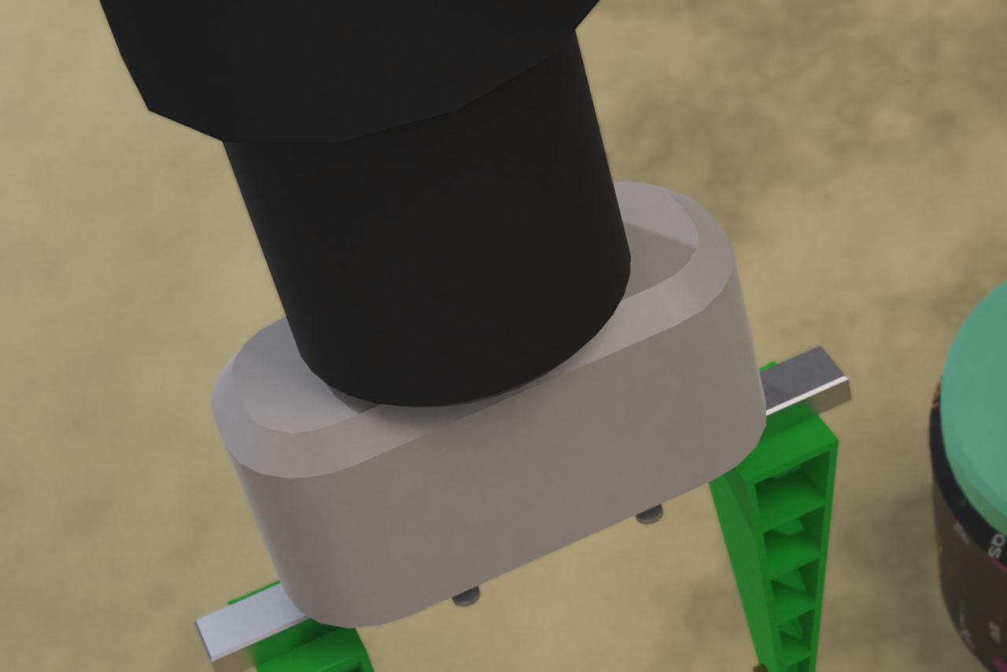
Between point x=622, y=88 and point x=447, y=127, which is further from where the shot was taken?
point x=622, y=88
Between point x=251, y=619 and point x=784, y=238, which is further from where the shot was taken?
point x=784, y=238
please estimate depth for point x=822, y=238
Use cm. No need to be exact.
69
Say the depth of point x=137, y=628. Use cm. No need to be exact.
67
Camera-to-point x=938, y=579 range, in cm? No need to be exact.
63
Roughly how far is point x=251, y=619 from point x=622, y=88 in the actual scene, in cm? No need to be exact.
34
How far are point x=938, y=579 and point x=822, y=238 from each other, in cm? No need to be exact.
11
